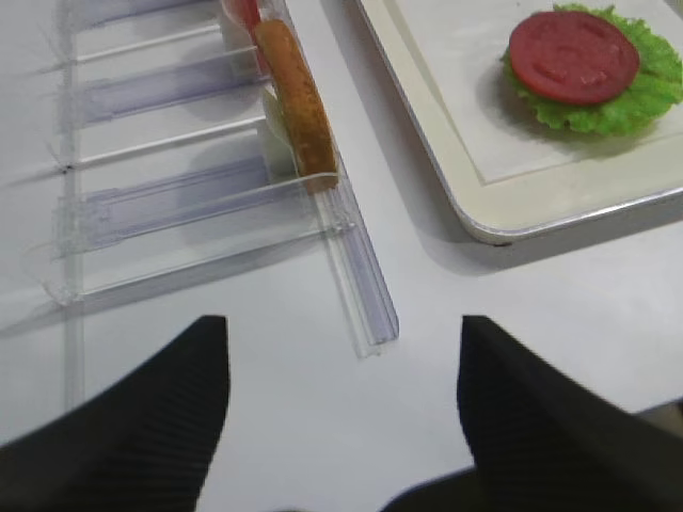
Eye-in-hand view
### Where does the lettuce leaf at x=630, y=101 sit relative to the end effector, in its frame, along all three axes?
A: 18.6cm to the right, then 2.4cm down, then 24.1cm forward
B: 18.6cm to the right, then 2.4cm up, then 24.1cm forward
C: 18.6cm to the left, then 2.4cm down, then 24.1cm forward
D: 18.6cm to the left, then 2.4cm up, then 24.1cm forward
B

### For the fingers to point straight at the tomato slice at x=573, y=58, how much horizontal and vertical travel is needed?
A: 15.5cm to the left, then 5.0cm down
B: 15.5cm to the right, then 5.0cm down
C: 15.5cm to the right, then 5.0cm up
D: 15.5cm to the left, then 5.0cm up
C

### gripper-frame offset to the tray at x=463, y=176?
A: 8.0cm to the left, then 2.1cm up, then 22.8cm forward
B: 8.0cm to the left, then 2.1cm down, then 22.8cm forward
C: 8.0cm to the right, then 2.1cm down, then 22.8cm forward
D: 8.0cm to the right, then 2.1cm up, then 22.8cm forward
C

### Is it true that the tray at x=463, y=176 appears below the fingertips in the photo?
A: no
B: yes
A

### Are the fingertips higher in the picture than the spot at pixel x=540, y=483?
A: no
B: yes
B

